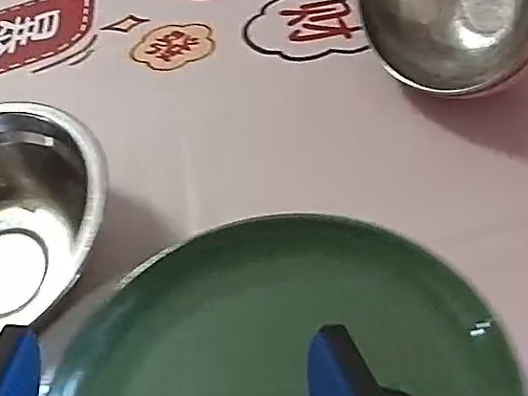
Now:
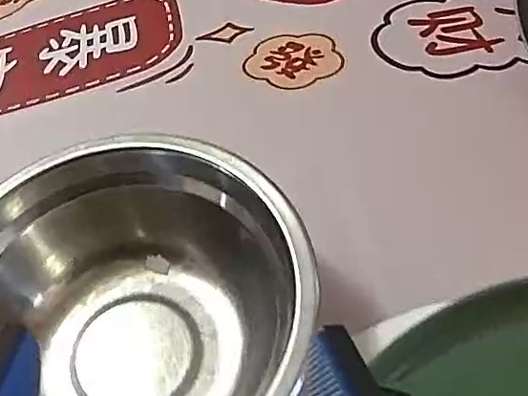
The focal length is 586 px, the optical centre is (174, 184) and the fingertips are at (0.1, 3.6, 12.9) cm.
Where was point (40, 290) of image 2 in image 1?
out of view
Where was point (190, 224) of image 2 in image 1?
[47, 173]
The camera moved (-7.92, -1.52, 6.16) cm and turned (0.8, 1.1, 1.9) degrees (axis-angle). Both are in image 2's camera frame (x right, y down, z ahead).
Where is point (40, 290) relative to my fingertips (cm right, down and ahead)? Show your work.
Match in image 1: out of view, so can't triangulate
Depth by eye ≈ 24.0 cm
Right of the camera ≈ -5.6 cm
Down from the camera ≈ 4.5 cm
From the fingertips = (right, down, depth) - fingertips = (-5.6, 4.5, 24.0) - (0.1, 3.6, 12.9) = (-5.7, 0.9, 11.1) cm
Between the fingers? no
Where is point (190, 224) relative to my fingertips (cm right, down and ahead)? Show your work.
Match in image 1: (47, 173)
Lens distortion: small
Without the rotation = (47, 173) rotated by (-0.8, -1.1, -1.9) degrees = (35, 186)
Shift in x = 35 - 190 = -155 px
Pixels from centre = 35 - 174 = -139 px
Depth = (focal length × move right - pixels from centre × move ahead) / shift = (586 × (-7.92) - (-139) × 6.16) / (-155) = (-4641.12 - (-856.24)) / (-155) = -3784.88 / (-155) = 24.4 cm
Right of the camera = (x - centre x) × depth / focal length = (190 - 174) × 24.4 / 586 = 0.7 cm
Down from the camera = (y - centre y) × depth / focal length = (224 - 184) × 24.4 / 586 = 1.7 cm
From the fingertips = (right, down, depth) - fingertips = (0.7, 1.7, 24.4) - (0.1, 3.6, 12.9) = (0.6, -1.9, 11.5) cm
Between the fingers? no
